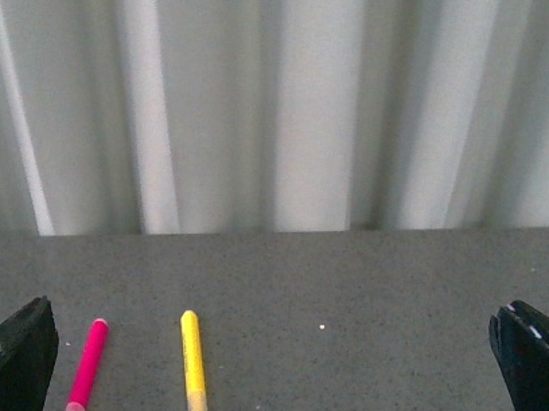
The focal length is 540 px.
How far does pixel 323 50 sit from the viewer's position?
1.836 ft

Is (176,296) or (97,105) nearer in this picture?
(176,296)

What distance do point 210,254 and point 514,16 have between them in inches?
16.28

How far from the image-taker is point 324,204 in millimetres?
670

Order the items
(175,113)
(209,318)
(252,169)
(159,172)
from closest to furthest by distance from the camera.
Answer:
(209,318) → (175,113) → (159,172) → (252,169)

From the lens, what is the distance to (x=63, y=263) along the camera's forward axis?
584 mm

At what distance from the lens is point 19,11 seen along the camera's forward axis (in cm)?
49.5

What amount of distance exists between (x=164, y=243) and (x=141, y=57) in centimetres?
21.6

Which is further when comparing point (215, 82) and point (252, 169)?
point (252, 169)

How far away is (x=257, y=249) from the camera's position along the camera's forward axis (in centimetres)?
62.1

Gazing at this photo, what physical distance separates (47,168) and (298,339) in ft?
1.108

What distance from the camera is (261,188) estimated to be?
69.0cm

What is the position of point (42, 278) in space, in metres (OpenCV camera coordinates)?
(-0.252, 0.080, 0.562)

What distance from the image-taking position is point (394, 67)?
2.049 ft

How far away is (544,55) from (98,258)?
546 millimetres

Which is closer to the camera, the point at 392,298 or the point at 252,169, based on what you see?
the point at 392,298

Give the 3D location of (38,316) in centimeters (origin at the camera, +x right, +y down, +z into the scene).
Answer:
(-4.1, 1.9, 8.9)

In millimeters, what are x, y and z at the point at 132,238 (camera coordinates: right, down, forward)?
(-171, 40, 632)

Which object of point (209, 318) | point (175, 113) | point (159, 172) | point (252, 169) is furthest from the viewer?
point (252, 169)

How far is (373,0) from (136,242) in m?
0.373

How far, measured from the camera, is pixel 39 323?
8.9 cm

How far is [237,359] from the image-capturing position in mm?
476

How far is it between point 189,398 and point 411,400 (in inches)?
7.07
